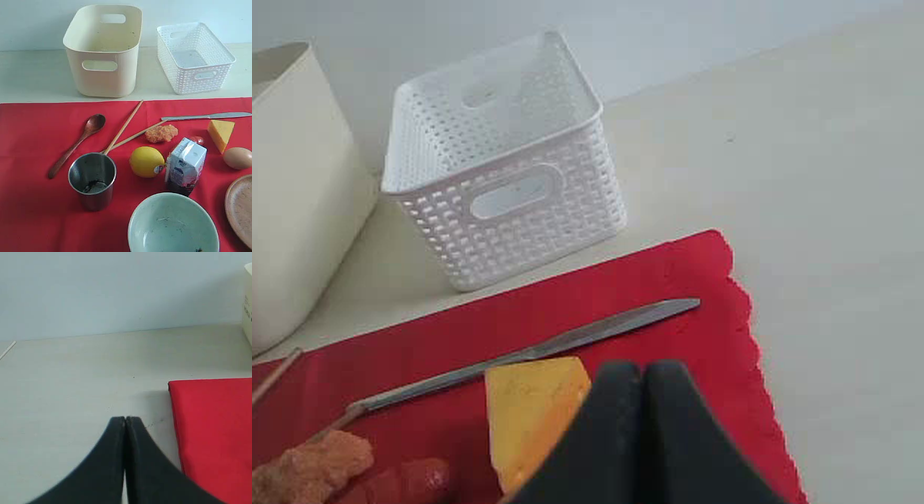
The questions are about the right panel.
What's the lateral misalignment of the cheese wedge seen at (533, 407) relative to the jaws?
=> 4.7 centimeters to the left
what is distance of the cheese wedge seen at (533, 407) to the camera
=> 33.9 centimeters
